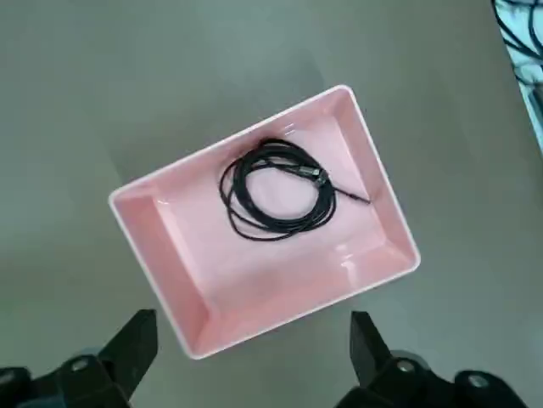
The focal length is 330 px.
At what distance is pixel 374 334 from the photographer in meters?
0.12

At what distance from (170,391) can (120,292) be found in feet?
0.62

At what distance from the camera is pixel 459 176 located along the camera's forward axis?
0.49 m

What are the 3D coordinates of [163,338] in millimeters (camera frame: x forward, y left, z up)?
(539, 180, -214)

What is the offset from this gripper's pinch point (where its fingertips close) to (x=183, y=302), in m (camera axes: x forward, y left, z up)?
(0.309, 0.118, -0.082)

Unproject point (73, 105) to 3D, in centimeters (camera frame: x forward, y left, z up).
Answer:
(48.8, 29.9, 15.4)

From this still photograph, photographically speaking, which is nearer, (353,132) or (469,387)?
(469,387)

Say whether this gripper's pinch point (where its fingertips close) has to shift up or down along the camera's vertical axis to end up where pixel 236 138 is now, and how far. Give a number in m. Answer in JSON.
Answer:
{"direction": "up", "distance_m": 0.135}

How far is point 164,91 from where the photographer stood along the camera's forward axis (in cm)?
48.2

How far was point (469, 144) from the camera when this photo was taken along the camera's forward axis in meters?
0.48

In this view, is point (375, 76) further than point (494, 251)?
No

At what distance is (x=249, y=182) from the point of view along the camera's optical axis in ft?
1.62

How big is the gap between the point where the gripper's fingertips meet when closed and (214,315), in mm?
393

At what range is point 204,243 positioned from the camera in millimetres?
512

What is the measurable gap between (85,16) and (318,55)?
1.117 feet

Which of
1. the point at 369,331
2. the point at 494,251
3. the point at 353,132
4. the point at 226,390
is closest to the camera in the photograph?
the point at 369,331

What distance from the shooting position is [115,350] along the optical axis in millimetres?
107

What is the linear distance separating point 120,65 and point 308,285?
0.43 meters

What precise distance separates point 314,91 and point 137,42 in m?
0.27

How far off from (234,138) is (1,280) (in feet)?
1.52

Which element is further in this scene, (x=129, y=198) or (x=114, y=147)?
(x=114, y=147)

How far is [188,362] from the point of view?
54.4 centimetres

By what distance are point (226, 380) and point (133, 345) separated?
490 mm

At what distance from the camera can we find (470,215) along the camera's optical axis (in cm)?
49.4

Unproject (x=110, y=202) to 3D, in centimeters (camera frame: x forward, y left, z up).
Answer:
(40.4, 20.0, 0.7)

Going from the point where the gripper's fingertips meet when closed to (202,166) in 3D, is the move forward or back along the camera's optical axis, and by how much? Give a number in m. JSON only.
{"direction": "forward", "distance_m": 0.304}

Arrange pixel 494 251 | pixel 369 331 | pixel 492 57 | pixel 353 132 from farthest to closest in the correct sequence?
pixel 494 251 → pixel 492 57 → pixel 353 132 → pixel 369 331
